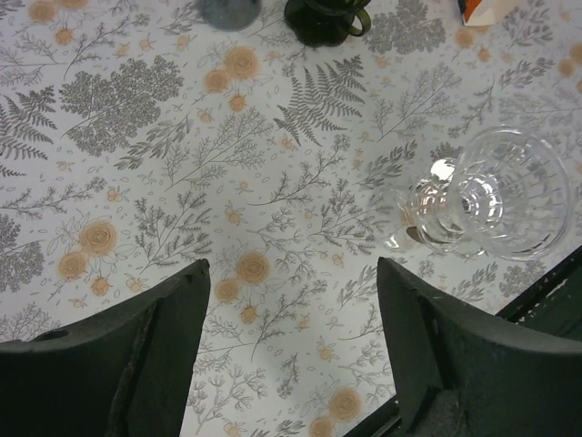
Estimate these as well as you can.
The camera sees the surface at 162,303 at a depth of 3.8 in.
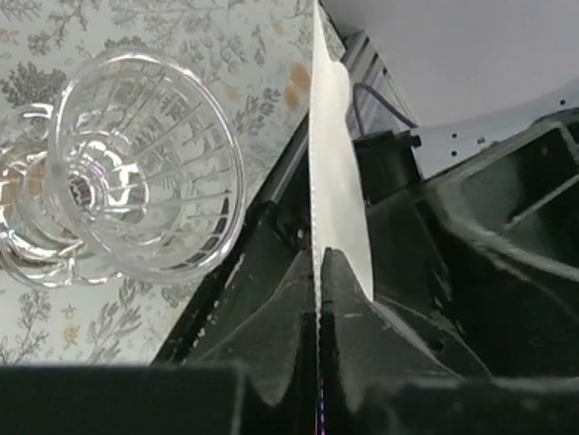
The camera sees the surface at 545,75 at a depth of 32.6 in.
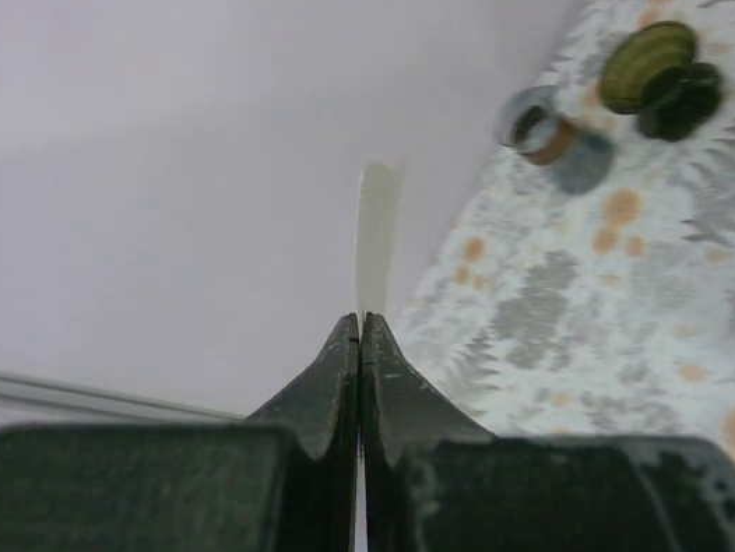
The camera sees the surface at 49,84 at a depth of 21.7 in.
